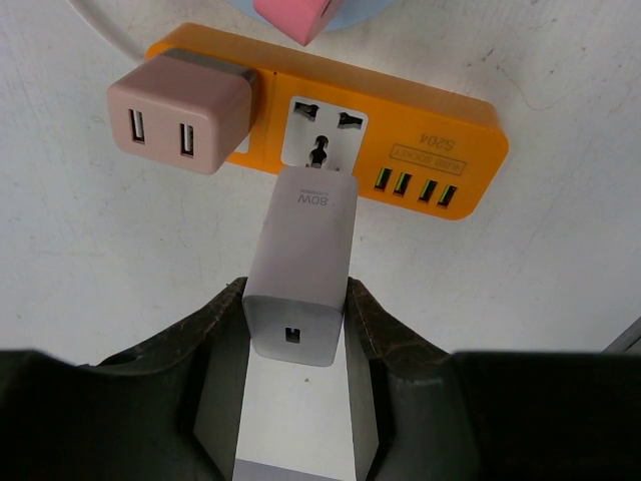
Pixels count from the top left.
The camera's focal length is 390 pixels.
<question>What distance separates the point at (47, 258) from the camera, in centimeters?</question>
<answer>It's about 31.3 centimeters away.</answer>
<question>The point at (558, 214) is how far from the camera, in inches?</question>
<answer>I'd say 8.5 inches.</answer>
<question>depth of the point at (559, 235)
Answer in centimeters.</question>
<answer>It's about 22.4 centimeters away.</answer>
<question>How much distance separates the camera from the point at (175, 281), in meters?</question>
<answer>About 0.307 meters.</answer>
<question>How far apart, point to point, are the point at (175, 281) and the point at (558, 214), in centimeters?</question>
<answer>Roughly 26.3 centimeters in a straight line.</answer>
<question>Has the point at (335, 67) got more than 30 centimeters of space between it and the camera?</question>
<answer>nope</answer>
